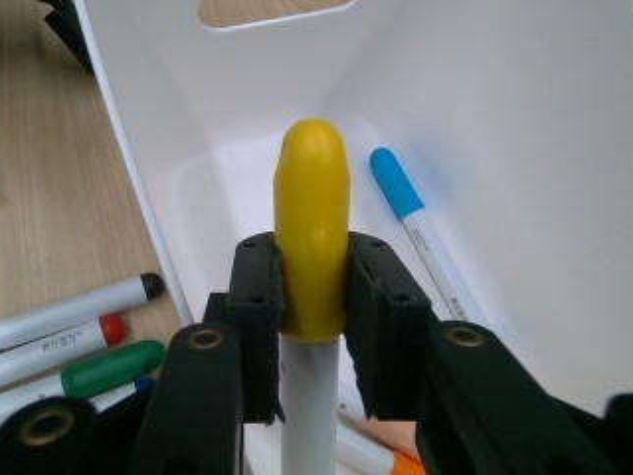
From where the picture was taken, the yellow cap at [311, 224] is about 4 inches away.
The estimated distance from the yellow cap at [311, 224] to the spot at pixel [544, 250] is 7 inches.
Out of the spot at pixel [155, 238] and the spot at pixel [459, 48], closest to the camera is the spot at pixel [155, 238].
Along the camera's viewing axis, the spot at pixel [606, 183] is 8 inches out.
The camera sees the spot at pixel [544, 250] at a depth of 9 inches.
